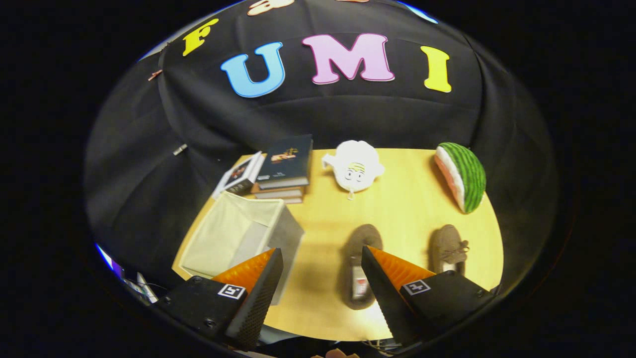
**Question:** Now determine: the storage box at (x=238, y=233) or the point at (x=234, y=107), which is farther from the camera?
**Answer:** The point at (x=234, y=107) is farther.

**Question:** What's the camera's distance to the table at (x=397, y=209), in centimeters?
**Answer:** I'd say 44.7 cm.

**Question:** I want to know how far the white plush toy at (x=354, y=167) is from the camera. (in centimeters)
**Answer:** Its depth is about 47.8 cm.

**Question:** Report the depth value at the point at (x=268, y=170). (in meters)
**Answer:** The camera is 0.497 m from the point at (x=268, y=170).

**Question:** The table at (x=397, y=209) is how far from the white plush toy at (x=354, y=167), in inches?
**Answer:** They're about 7.7 in apart.

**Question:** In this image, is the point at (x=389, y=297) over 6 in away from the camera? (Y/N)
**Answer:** N

